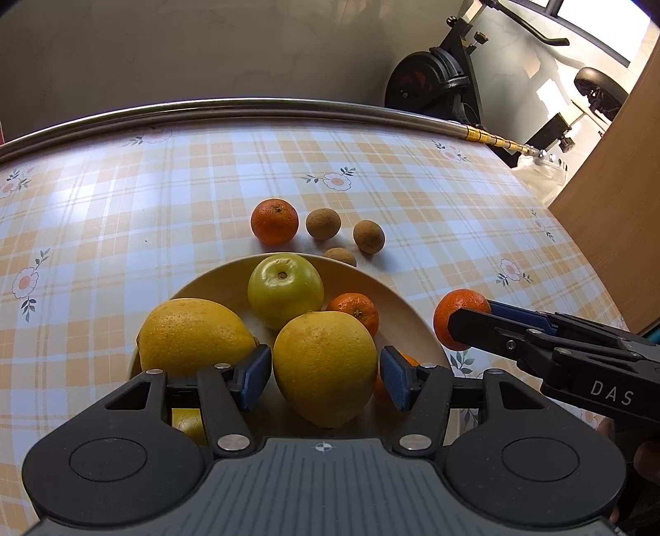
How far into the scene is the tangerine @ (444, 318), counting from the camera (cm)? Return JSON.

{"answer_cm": 16.5}

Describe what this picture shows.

A black gripper reaches over a plate of fruit on a checked, flowered tablecloth, with more fruit and a few walnuts lying nearby, another gripper holding an orange fruit on the right, and an exercise bike behind the table.

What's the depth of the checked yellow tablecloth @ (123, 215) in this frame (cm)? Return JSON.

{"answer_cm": 22.9}

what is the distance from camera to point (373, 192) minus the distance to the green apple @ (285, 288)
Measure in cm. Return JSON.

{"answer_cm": 14.8}

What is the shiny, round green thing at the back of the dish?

It is a green apple.

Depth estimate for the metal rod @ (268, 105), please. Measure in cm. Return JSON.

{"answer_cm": 36.3}

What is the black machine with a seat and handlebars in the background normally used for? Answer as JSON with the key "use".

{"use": "pedalling in place for exercise"}

